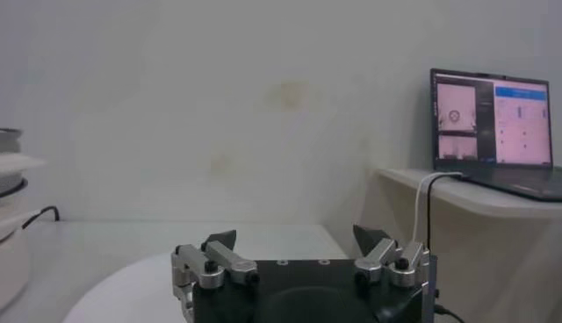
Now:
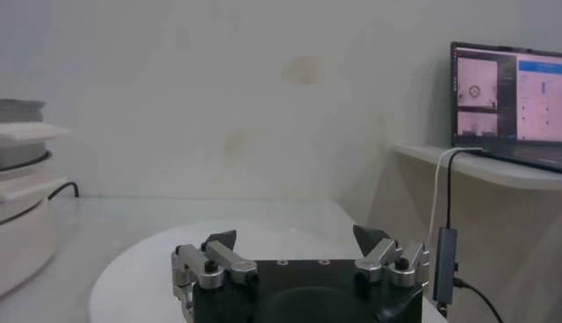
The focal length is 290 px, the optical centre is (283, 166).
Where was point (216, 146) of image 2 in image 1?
[201, 169]
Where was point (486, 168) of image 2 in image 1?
[462, 196]
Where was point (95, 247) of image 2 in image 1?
[71, 276]
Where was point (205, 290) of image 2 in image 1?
on the gripper
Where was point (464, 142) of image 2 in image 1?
[446, 165]
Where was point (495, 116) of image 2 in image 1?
[475, 140]
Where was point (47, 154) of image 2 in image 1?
[23, 183]
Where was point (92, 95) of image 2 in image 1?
[77, 118]
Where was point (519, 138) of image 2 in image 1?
[498, 161]
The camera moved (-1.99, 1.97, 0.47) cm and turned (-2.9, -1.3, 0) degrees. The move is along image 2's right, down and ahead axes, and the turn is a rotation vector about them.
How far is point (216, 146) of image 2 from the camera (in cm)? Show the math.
Same point in image 1: (201, 169)
Lens distortion: small
Without the rotation = (201, 169) rotated by (2.9, 1.3, 0) degrees = (208, 154)
Parallax in x = 208 − 216 = -8 px, too small to triangulate
Depth by eye ≈ 68.9 cm
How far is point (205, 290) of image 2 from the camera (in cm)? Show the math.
Same point in image 1: it moves with the camera, so can't triangulate
Depth by eye ≈ 14.2 cm
